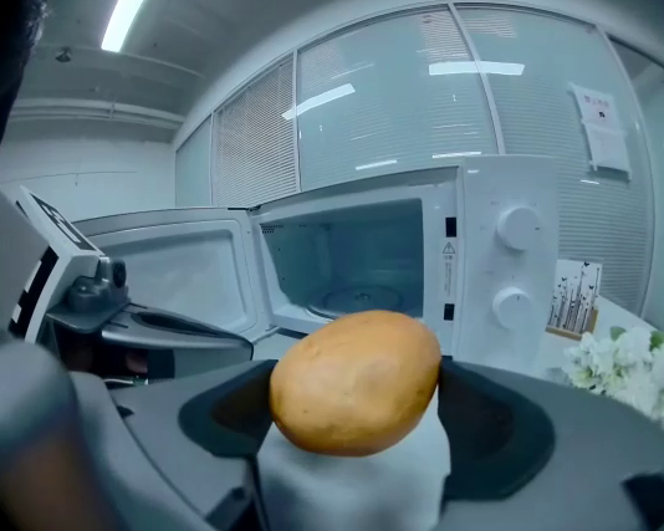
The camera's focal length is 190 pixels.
> Pixel x=205, y=382 closer than pixel x=320, y=276?
Yes.
> How far does pixel x=205, y=382 sit from pixel x=291, y=318 in mm?
295
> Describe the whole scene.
A gripper holds a yellow-orange, potato-like item in front of an open white microwave. Another gripper is near the microwave's door on the left, and white flowers and a small picture stand on the right. Behind them are glass partitions with blinds, and a ceiling light is on above.
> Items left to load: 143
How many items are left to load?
143 items
> What depth would a depth sensor at the camera report for the food @ x=356, y=382 in mm?
55
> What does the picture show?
A gripper holding a rounded yellow-orange food item in front of an open, empty white microwave.
> How far is it from pixel x=296, y=164 over to the food @ x=356, y=382 in mm?
1247
